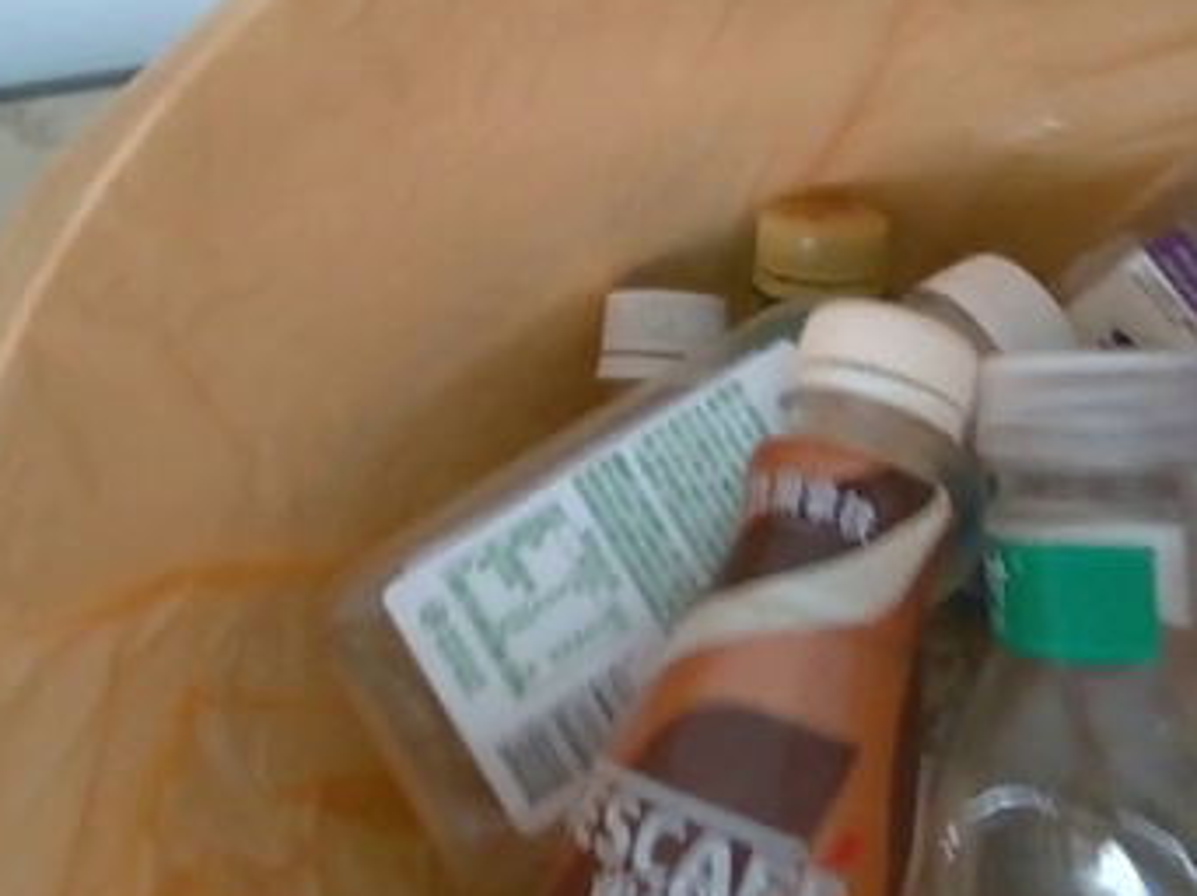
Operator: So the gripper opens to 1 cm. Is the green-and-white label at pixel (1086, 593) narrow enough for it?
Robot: no
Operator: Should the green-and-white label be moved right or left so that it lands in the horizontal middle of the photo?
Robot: left
